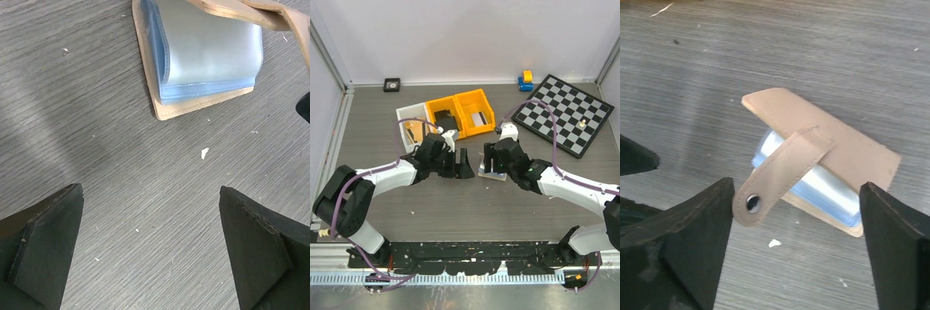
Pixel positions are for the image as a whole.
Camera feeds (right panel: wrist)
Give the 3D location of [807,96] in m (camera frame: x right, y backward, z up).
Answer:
(0.028, -0.246, 0.051)

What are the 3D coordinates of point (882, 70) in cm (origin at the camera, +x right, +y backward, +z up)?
(9.0, -23.2, 7.1)

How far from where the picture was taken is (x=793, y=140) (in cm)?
15.1

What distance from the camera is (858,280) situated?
0.753ft

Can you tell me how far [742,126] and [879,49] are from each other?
0.443 feet

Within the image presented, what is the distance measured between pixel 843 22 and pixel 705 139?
0.522 ft

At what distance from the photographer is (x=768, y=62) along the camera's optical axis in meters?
0.255

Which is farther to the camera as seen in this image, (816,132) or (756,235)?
(756,235)

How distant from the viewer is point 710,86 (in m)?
0.267

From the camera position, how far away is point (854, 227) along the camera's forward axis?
223 millimetres

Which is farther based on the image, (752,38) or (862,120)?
(752,38)

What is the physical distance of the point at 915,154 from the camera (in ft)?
0.732

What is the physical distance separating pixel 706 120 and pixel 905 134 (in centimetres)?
17.3

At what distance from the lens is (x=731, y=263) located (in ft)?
0.837

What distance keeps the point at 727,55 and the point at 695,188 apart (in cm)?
12.4

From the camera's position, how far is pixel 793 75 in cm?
24.9

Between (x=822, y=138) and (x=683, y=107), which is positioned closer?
(x=822, y=138)
